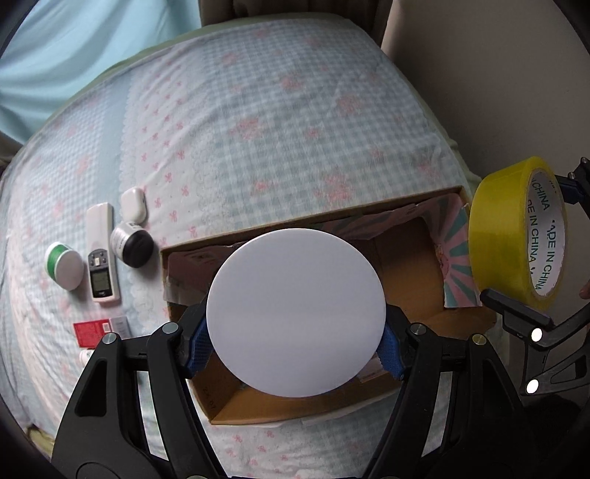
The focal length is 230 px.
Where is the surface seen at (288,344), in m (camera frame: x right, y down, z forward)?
(-0.003, 0.043, 0.075)

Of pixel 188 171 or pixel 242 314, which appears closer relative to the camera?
pixel 242 314

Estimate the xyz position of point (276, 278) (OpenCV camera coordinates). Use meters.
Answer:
(-0.007, 0.019, 0.080)

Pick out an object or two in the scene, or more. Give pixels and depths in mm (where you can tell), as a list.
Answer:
- green-banded spool [63, 265]
- cardboard box [406, 265]: 273 mm
- red packet [90, 334]
- bedspread [277, 129]: 315 mm
- remote control [101, 251]: 252 mm
- yellow tape roll [516, 232]

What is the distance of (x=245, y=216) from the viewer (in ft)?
0.941

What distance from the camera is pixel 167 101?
0.327m

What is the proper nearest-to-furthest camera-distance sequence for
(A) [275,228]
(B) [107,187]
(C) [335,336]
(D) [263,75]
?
1. (C) [335,336]
2. (A) [275,228]
3. (B) [107,187]
4. (D) [263,75]

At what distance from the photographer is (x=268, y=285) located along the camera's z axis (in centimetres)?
8.0

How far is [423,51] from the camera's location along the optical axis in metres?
0.425

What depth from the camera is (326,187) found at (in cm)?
29.9

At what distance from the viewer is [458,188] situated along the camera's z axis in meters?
0.200

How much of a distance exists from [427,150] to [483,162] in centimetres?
27.4

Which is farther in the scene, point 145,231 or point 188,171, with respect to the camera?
point 188,171

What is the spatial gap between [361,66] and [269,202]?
34.2 centimetres

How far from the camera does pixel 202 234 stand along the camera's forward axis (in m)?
0.279

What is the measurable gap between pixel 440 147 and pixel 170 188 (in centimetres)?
43.5

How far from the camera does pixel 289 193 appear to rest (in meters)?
0.295

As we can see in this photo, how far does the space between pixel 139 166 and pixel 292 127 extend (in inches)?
10.04
